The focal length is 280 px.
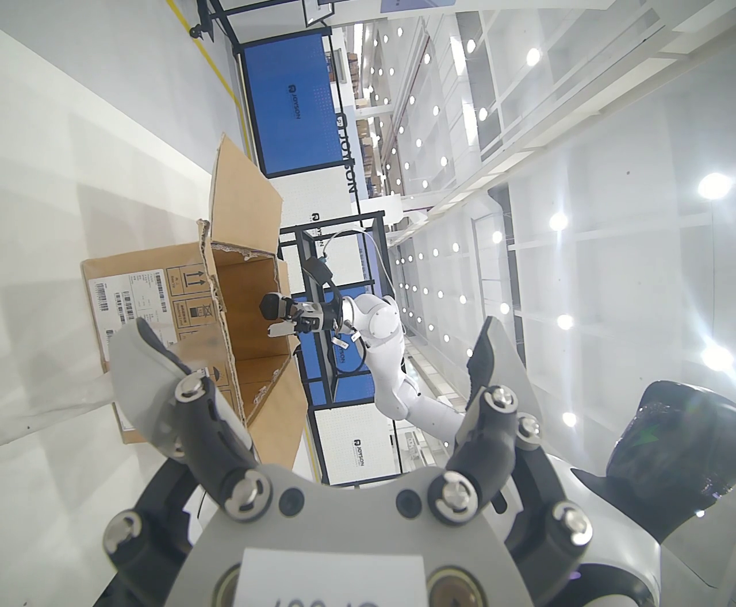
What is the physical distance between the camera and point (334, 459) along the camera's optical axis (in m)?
3.335

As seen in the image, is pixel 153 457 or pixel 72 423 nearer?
pixel 72 423

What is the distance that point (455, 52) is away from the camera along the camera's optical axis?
4.130 meters

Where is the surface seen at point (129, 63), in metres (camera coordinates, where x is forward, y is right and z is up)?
(1.295, -1.161, 1.282)

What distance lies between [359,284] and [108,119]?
2916 mm

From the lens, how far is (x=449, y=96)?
460.9 centimetres

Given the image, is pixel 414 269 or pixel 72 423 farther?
pixel 414 269

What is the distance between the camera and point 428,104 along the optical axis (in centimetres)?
521.3

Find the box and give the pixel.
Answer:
[156,299]

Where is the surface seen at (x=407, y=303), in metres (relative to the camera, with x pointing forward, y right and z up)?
(6.946, 1.415, 0.135)

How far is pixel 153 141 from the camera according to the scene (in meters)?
0.468

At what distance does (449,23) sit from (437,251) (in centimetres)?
399.3

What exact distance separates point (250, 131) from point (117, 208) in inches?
132.88

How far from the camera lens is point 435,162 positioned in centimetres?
563.8

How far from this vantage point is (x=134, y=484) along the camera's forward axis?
33.4 centimetres

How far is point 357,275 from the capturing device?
128.49 inches

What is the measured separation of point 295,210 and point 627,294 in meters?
4.463

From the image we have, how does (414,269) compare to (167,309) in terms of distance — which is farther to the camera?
(414,269)
